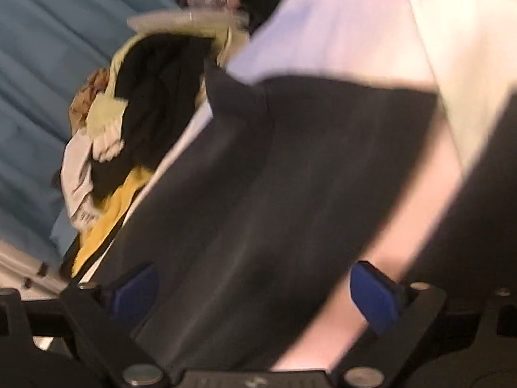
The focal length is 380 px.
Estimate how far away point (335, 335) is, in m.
0.168
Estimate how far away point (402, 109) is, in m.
0.193
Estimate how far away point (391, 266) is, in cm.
16.8
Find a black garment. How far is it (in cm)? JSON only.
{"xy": [160, 74], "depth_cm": 89.1}
